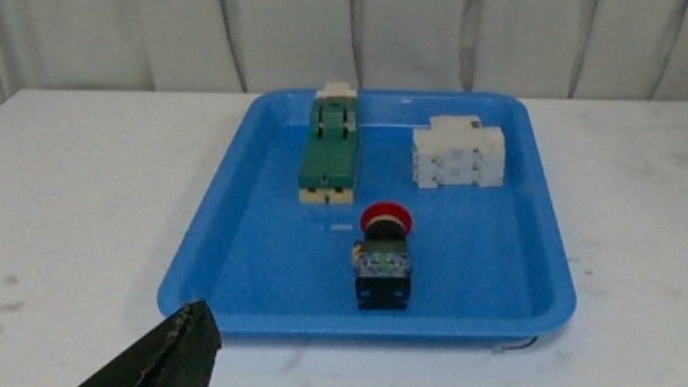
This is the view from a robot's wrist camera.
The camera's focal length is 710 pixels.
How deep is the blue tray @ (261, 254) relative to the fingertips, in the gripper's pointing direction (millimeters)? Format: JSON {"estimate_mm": 339}
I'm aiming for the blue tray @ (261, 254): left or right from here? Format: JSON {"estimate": "left"}
